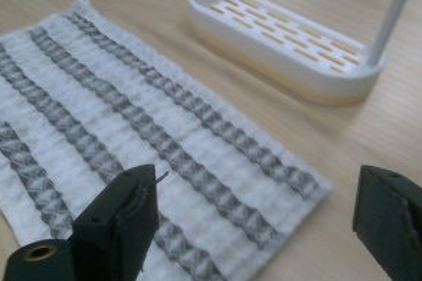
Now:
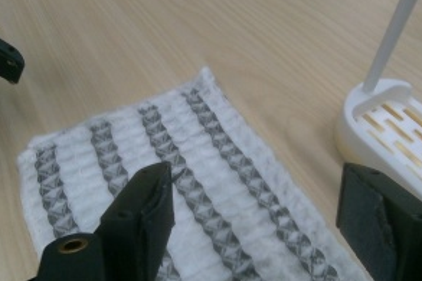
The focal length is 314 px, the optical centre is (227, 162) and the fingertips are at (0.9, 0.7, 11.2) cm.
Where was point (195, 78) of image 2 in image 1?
[72, 5]
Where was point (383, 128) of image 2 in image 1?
[224, 12]
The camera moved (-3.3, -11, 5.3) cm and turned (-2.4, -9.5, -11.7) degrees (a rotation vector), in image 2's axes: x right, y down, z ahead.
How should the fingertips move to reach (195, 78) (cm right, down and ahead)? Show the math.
Same point in image 1: (72, 5)
Lens distortion: small
Corrected for the turn = (72, 5) rotated by (2.4, 9.5, 11.7) degrees = (163, -25)
Shift in y = -25 − 78 = -103 px
Pixels from centre = -25 − 162 = -187 px
Depth = (focal length × move down − pixels from centre × move ahead) / shift = (314 × (-11) − (-187) × 5.3) / (-103) = (-3454 − (-991.1)) / (-103) = -2462.9 / (-103) = 23.9 cm
Right of the camera = (x − centre x) × depth / focal length = (195 − 227) × 23.9 / 314 = -2.4 cm
Down from the camera = (y − centre y) × depth / focal length = (78 − 162) × 23.9 / 314 = -6.4 cm
Offset = (right, down, depth) − fingertips = (-2.4, -6.4, 23.9) − (0.9, 0.7, 11.2) = (-3.3, -7.1, 12.7) cm
Between the fingers? no
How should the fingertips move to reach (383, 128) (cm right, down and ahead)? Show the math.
Same point in image 1: (224, 12)
Lens distortion: small
Corrected for the turn = (224, 12) rotated by (2.4, 9.5, 11.7) degrees = (310, 0)
Shift in y = 0 − 128 = -128 px
Pixels from centre = 0 − 162 = -162 px
Depth = (focal length × move down − pixels from centre × move ahead) / shift = (314 × (-11) − (-162) × 5.3) / (-128) = (-3454 − (-858.6)) / (-128) = -2595.4 / (-128) = 20.3 cm
Right of the camera = (x − centre x) × depth / focal length = (383 − 227) × 20.3 / 314 = 10.1 cm
Down from the camera = (y − centre y) × depth / focal length = (128 − 162) × 20.3 / 314 = -2.2 cm
Offset = (right, down, depth) − fingertips = (10.1, -2.2, 20.3) − (0.9, 0.7, 11.2) = (9.2, -2.9, 9.1) cm
Between the fingers? no
